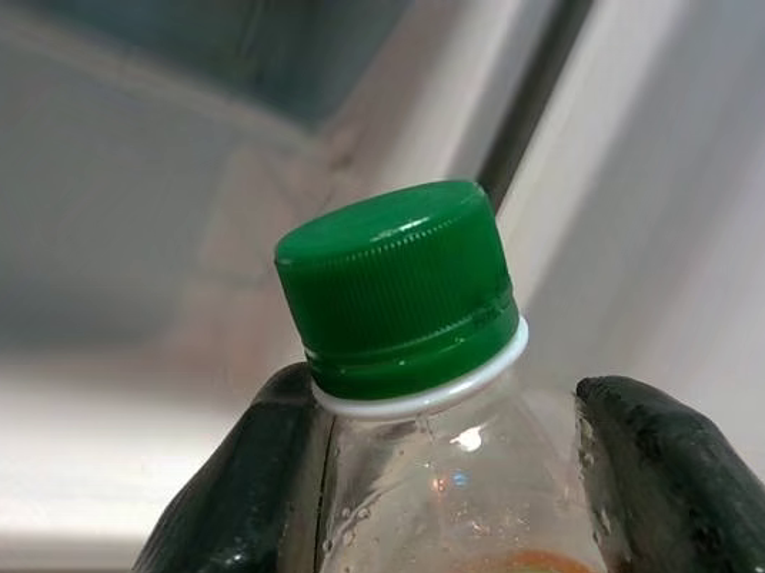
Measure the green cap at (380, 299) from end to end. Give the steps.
Real span ~ 2.8 cm
Opposite edges: (297, 327), (503, 259)
Apparent span = sqrt((503 - 297)**2 + (327 - 259)**2) = 217 px
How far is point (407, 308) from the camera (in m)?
0.067
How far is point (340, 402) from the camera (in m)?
0.076
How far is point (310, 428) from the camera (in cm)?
7.3
